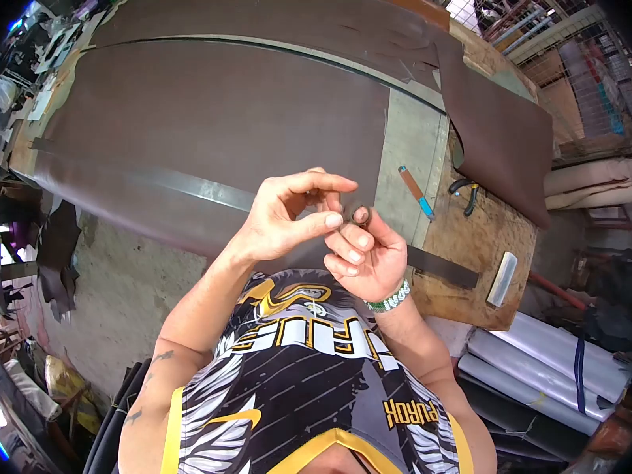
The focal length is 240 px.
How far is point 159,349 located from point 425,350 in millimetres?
410

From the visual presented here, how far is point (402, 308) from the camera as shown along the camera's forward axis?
31.4cm

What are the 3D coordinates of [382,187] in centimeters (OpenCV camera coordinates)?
(15.9, -11.9, 56.1)

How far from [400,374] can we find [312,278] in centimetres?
21.8

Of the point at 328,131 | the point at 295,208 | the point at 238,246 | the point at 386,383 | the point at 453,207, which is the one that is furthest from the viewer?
the point at 453,207

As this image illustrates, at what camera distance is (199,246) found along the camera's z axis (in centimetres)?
52.1

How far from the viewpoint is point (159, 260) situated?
1.270 metres

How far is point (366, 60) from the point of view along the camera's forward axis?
1.805ft

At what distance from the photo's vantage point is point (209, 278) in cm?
28.0

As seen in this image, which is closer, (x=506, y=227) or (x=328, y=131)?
(x=328, y=131)

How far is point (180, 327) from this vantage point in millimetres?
292

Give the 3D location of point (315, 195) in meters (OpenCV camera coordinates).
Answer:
(-0.001, -0.051, 0.293)

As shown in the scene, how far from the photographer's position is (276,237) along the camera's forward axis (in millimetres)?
239

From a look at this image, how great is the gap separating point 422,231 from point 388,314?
0.336 m

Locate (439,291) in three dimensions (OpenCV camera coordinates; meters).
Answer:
(0.350, 0.152, 0.614)

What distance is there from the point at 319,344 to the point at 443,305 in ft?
1.738

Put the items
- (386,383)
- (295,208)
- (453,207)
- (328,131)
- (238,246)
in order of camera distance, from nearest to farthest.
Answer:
(386,383) → (238,246) → (295,208) → (328,131) → (453,207)

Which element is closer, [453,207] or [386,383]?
[386,383]

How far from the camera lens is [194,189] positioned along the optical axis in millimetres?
509

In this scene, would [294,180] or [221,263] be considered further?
[221,263]

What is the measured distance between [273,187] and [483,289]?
29.35 inches

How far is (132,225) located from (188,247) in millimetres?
190

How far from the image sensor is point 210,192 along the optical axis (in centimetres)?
51.2
